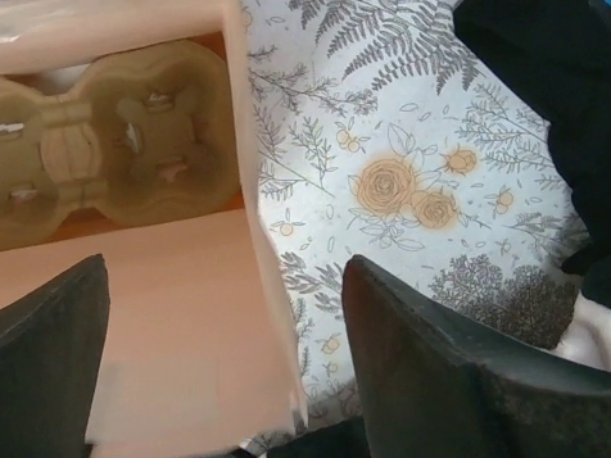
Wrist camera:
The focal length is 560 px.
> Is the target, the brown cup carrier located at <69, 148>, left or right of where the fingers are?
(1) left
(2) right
1
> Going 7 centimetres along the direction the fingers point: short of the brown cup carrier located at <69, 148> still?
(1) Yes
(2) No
1
